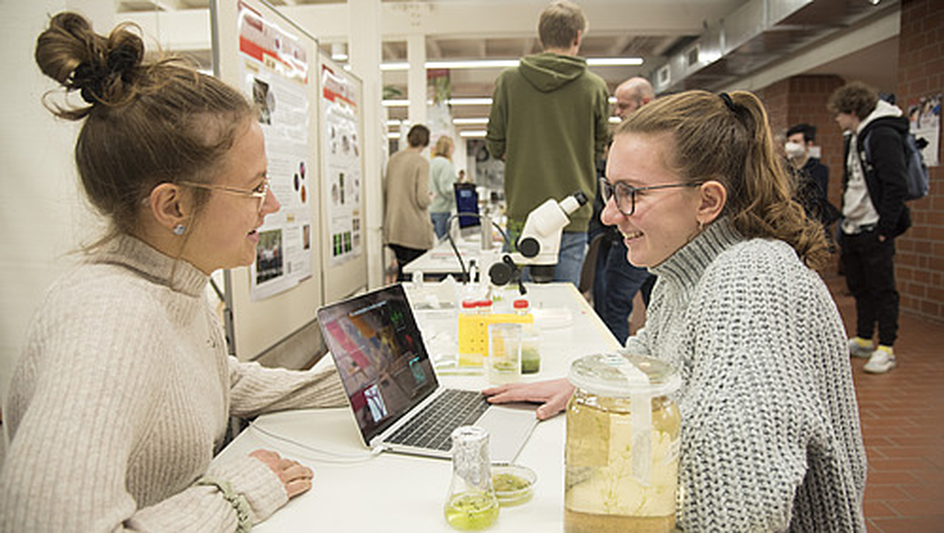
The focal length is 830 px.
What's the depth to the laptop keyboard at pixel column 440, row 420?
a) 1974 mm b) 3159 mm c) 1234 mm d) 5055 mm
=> c)
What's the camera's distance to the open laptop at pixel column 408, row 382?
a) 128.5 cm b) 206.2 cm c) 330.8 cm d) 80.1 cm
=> a)
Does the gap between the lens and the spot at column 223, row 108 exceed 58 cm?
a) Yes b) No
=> a)
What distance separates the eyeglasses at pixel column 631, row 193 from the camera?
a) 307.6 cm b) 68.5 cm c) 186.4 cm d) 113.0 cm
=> d)
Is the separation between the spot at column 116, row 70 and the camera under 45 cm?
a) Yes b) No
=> b)
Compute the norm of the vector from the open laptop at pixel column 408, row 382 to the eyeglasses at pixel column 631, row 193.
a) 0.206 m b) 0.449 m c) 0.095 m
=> b)
